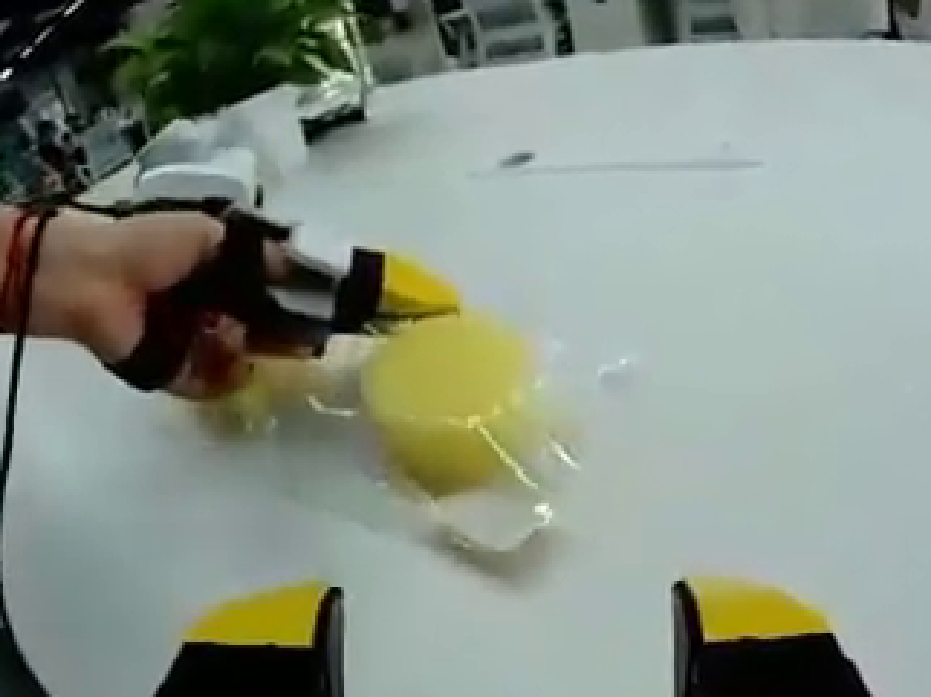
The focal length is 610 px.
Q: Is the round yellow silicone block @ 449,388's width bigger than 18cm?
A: no
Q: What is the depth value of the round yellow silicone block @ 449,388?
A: 26.9cm
